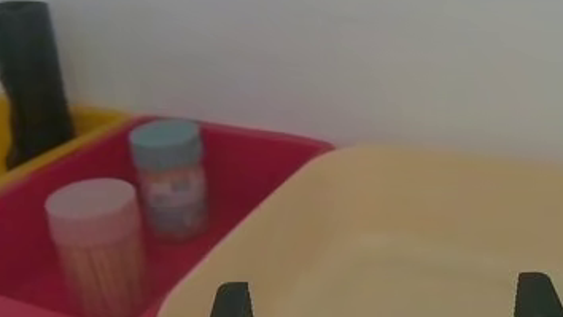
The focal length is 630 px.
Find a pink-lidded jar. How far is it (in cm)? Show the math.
Pixel: (93, 212)
Endpoints: (60, 260), (142, 246)
Size in pixels = sqrt((142 - 60)^2 + (260 - 246)^2) = 83 px
True size ≈ 4.6 cm
Depth = focal length * true size / size in pixels = 630 * 4.6 / 83 = 34.9 cm
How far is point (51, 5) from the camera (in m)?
0.516
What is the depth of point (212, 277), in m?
0.312
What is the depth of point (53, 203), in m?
0.358
